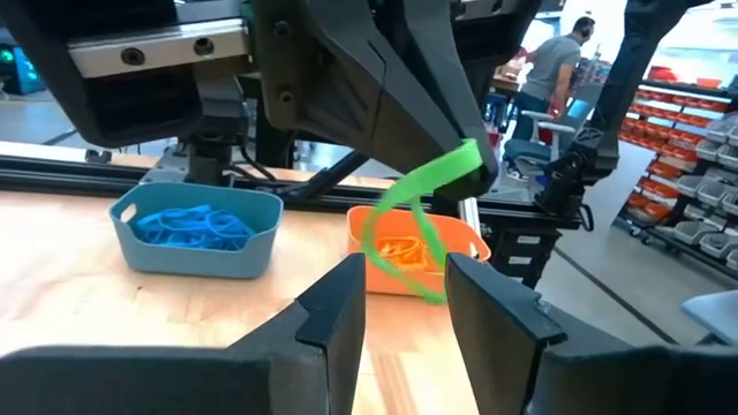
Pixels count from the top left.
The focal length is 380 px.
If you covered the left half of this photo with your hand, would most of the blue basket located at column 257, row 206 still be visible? no
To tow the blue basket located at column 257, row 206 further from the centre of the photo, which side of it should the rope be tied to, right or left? left
